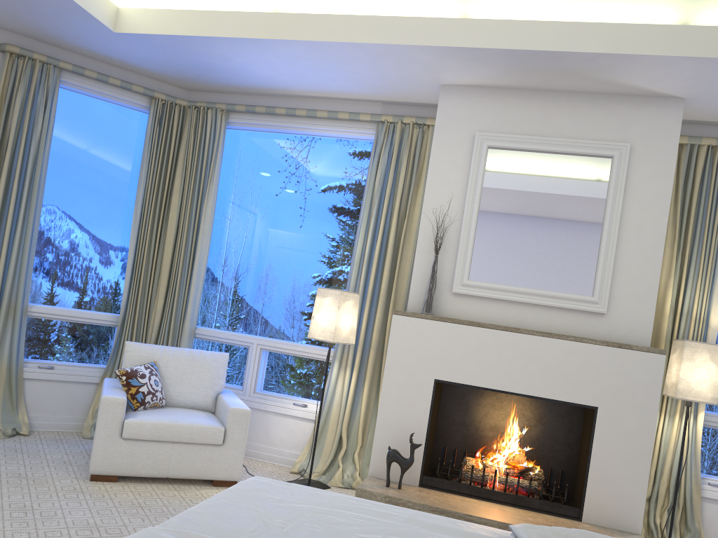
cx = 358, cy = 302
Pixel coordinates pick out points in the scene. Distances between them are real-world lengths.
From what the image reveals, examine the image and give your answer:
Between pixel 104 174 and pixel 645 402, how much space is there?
3704 mm

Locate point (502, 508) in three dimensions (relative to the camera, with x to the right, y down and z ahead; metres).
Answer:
(0.76, 1.09, 3.30)

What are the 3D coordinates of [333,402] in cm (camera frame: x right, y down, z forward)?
(-17, 66, 406)

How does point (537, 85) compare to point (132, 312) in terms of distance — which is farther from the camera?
point (132, 312)

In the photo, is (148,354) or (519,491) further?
(148,354)

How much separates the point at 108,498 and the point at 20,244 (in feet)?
6.14

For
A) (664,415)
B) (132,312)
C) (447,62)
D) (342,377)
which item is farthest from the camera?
(132,312)

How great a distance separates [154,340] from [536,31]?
10.2 ft

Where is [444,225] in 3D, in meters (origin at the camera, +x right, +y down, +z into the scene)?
(0.50, -0.45, 3.63)

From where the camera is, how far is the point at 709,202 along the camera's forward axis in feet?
11.8

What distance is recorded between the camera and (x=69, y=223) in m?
4.21

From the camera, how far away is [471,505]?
10.7ft

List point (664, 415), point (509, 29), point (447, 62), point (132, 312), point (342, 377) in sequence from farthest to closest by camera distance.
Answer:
point (132, 312) → point (342, 377) → point (664, 415) → point (447, 62) → point (509, 29)

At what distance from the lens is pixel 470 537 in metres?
1.66

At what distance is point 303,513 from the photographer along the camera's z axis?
5.44 ft

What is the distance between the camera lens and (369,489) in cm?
327

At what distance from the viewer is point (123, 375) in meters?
3.49

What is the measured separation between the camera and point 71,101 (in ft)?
13.7

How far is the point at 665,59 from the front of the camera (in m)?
2.97

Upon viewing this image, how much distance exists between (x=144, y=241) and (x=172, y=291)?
1.32 ft

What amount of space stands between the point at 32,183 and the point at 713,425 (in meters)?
4.41

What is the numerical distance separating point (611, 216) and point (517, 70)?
0.94 m
